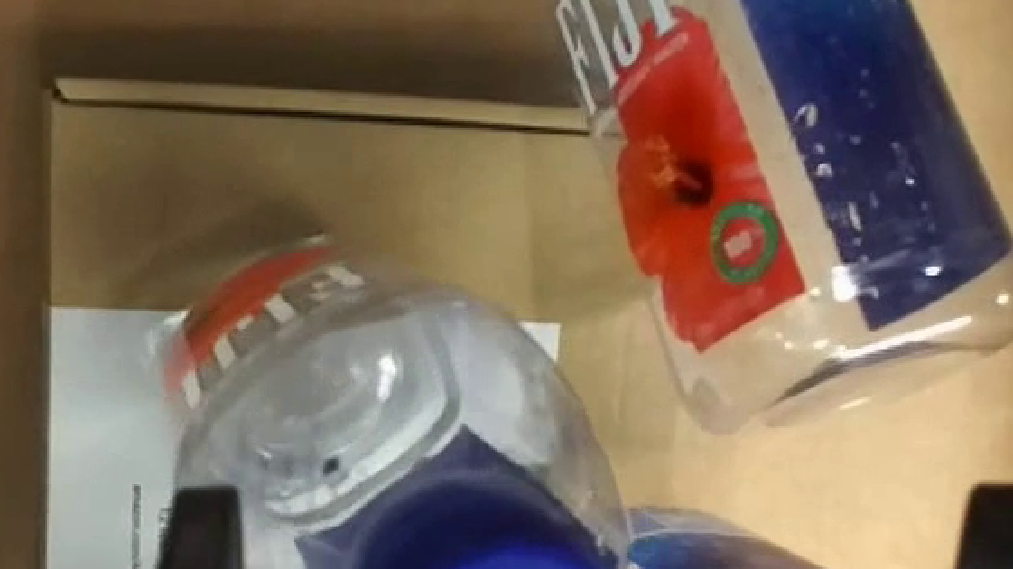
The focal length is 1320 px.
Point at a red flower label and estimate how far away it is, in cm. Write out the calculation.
Location: (692, 188)
Opposite edges: (638, 53), (740, 326)
Span in pixels = √((740 − 638)² + (326 − 53)²) = 291 px
Real span ≈ 6.2 cm
Depth = focal length × real span / span in pixels = 1320 × 6.2 / 291 = 28.1 cm
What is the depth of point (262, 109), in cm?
31.5
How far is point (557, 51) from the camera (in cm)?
34.8
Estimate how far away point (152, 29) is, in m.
0.329
